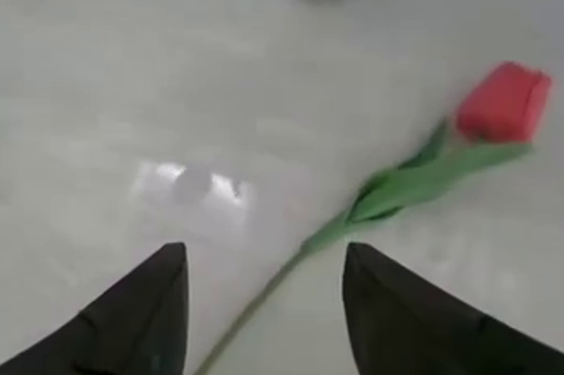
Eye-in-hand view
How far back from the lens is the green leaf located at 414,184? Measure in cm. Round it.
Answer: Approximately 25 cm
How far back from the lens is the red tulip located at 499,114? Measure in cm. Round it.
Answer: Approximately 24 cm
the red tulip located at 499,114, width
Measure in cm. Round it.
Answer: Approximately 3 cm
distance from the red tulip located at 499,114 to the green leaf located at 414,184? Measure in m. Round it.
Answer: Approximately 0.05 m
